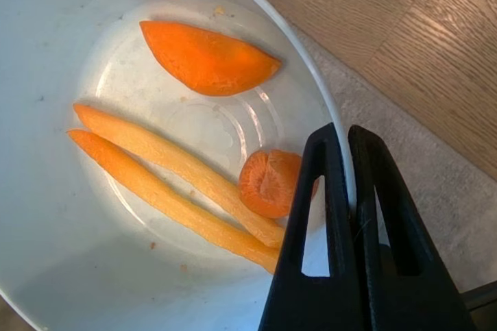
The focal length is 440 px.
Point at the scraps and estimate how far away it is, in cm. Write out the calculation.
Position in the image: (208, 59)
Endpoints: (146, 41), (264, 81)
Apparent size = √((264 − 146)² + (81 − 41)²) = 125 px
Real size ≈ 4.0 cm
Depth = focal length × real size ÷ apparent size = 440 × 4.0 ÷ 125 = 14.1 cm
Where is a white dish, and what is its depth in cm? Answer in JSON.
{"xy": [20, 133], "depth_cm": 14.3}
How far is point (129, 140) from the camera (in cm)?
15.3
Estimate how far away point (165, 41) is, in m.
0.140
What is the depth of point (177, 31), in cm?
13.9
